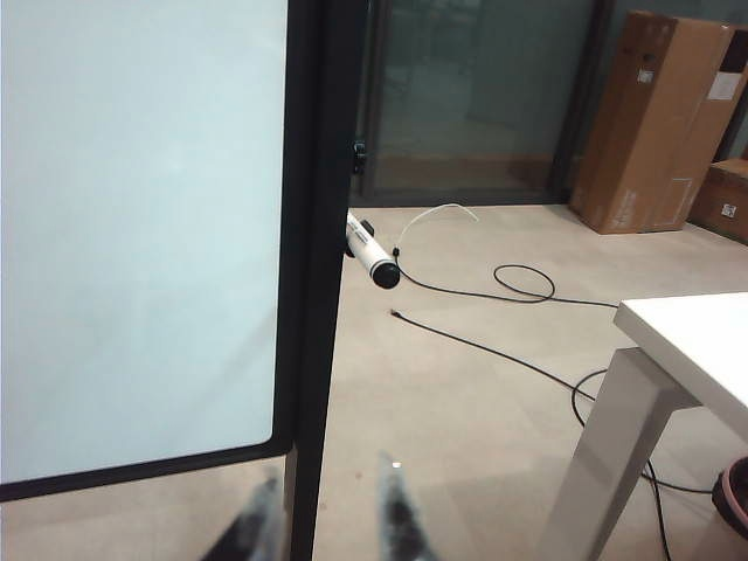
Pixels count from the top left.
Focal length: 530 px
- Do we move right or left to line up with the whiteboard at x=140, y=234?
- That's left.
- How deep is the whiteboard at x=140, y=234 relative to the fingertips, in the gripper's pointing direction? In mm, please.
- It's 190 millimetres.
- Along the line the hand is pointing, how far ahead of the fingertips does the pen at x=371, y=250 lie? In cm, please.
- 19.4 centimetres or so.
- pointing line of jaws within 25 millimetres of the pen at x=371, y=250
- Nope
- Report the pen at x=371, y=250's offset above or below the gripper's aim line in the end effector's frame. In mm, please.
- You'd move 57 millimetres down.
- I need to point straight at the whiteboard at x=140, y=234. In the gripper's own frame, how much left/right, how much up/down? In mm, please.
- Move 123 millimetres left and 46 millimetres down.
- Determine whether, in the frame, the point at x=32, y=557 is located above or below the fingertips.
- The point at x=32, y=557 appears below the fingertips in the frame.
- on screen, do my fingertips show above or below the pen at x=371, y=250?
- In the camera image, the fingertips are below the pen at x=371, y=250.
